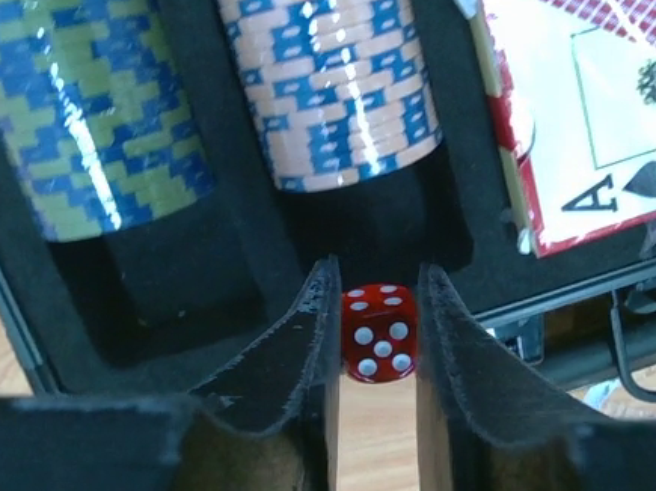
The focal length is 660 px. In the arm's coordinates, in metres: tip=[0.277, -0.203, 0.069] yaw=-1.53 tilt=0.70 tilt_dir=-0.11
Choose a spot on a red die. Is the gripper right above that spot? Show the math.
Red die: at (380, 308)
Going straight down, the gripper lands at: (384, 277)
Error right in the picture ≈ -0.003 m
Error up in the picture ≈ -0.001 m
Picture right, in the arm's axes = (cos(yaw), sin(yaw)) = (cos(-1.53), sin(-1.53)) = (0.041, -0.999)
Picture up, in the arm's axes = (-sin(yaw), cos(yaw)) = (0.999, 0.041)
Move = error right * picture right + error up * picture up = -0.003 * (0.041, -0.999) + (-0.001) * (0.999, 0.041) = (-0.001, 0.003) m
New position = tip + move = (0.277, -0.203) + (-0.001, 0.003) = (0.276, -0.200) m
Distance to move = sqrt((-0.001)^2 + 0.003^2) = 0.003 m
Lined up (within 0.02 m)? 0.003 < 0.02, so yes
